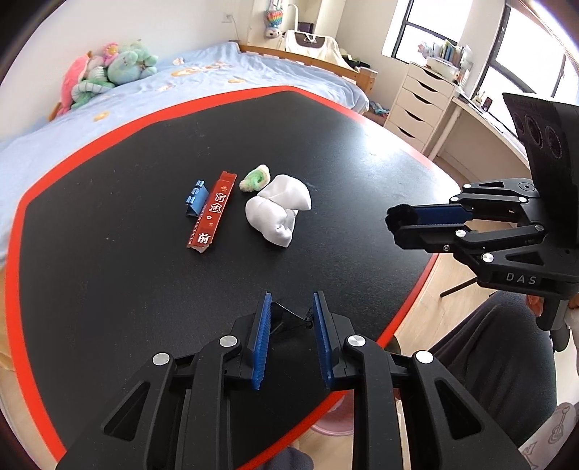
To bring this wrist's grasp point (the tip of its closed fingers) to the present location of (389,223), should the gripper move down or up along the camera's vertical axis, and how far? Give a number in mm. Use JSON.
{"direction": "up", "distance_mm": 50}

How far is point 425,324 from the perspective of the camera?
2.220 feet

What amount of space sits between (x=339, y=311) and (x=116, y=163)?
342 millimetres

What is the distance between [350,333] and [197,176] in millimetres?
230

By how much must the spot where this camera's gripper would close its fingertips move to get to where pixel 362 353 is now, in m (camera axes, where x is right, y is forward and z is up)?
(0.025, -0.060, -0.004)

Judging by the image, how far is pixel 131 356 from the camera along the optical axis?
11.9 centimetres

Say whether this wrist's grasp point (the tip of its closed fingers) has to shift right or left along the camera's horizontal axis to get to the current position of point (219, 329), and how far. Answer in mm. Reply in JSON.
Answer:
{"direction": "left", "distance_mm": 53}

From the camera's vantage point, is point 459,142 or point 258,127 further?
point 459,142

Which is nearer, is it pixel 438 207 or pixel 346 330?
pixel 346 330

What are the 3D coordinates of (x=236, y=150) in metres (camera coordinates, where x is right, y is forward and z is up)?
(-0.075, 0.272, 0.126)

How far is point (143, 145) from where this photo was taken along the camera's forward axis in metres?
0.260

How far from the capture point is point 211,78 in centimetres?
68.2

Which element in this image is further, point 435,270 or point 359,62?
point 359,62

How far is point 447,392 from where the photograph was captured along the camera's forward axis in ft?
0.157

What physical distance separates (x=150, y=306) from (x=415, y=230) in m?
0.204

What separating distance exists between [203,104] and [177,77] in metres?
0.677

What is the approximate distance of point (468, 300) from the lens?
2.510ft

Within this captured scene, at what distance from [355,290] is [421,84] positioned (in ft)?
5.096

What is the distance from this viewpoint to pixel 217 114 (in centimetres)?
33.4

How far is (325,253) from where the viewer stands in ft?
0.658

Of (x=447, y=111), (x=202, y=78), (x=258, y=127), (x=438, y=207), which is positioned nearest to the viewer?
(x=438, y=207)

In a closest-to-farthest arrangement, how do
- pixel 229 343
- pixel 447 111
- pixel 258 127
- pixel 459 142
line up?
pixel 229 343 → pixel 258 127 → pixel 447 111 → pixel 459 142

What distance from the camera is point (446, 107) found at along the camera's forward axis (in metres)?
0.943

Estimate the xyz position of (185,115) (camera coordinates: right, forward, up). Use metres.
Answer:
(-0.197, 0.327, 0.241)

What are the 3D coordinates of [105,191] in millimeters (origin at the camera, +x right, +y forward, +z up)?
(-233, 200, 67)

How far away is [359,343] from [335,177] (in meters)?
0.232

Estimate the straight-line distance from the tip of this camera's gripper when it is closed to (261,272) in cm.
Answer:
5.7
